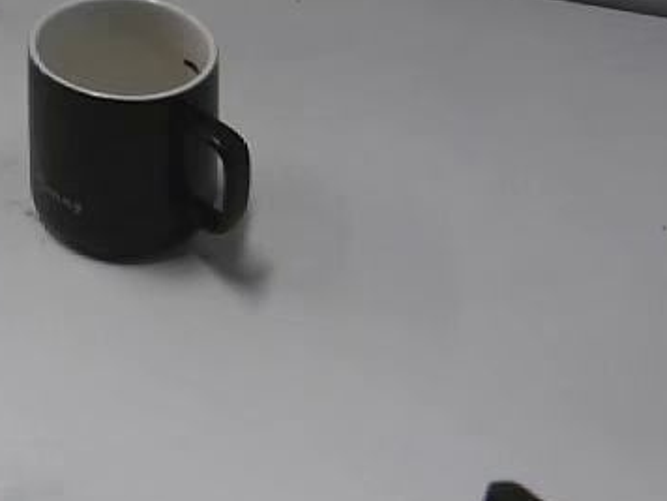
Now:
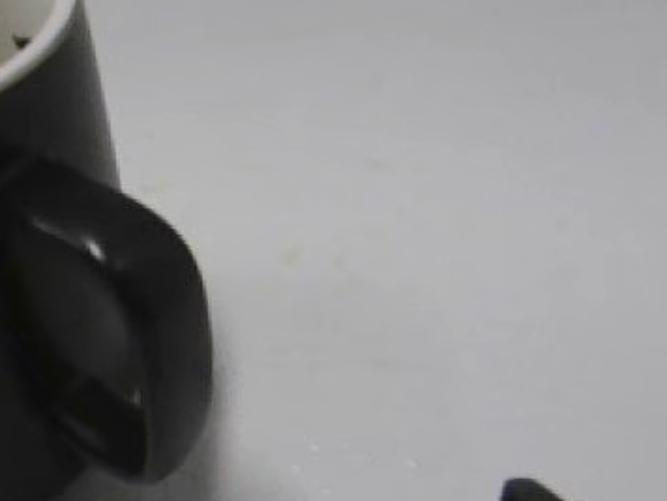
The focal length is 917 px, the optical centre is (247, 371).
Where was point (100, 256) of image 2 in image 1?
[218, 143]
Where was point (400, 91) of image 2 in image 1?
[352, 88]
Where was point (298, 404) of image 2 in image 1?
[279, 227]
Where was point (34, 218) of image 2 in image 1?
[196, 130]
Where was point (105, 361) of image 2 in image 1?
[207, 188]
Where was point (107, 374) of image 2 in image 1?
[206, 194]
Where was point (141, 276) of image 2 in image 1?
[229, 152]
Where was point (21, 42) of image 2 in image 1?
[184, 61]
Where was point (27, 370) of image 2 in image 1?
[179, 187]
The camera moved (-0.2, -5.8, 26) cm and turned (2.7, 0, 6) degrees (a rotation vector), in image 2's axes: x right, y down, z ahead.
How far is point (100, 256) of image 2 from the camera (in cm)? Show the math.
Same point in image 1: (218, 143)
Lens distortion: small
With the camera's turn undone = (218, 143) rotated by (-2.7, 0, -6) degrees = (197, 193)
Shift in x = 197 - 100 = 97 px
Pixels from centre = 197 - 247 = -50 px
Depth = (focal length * move right - pixels from centre * move ahead) / shift = (917 * (-0.2) - (-50) * 26) / 97 = (-183.4 - (-1300)) / 97 = 1116.6 / 97 = 11.5 cm
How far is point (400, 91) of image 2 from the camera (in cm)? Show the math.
Same point in image 1: (352, 88)
Lens distortion: small
With the camera's turn undone = (352, 88) rotated by (-2.7, 0, -6) degrees = (323, 125)
Shift in x = 323 - 400 = -77 px
Pixels from centre = 323 - 247 = 76 px
Depth = (focal length * move right - pixels from centre * move ahead) / shift = (917 * (-0.2) - 76 * 26) / (-77) = (-183.4 - 1976) / (-77) = -2159.4 / (-77) = 28.0 cm
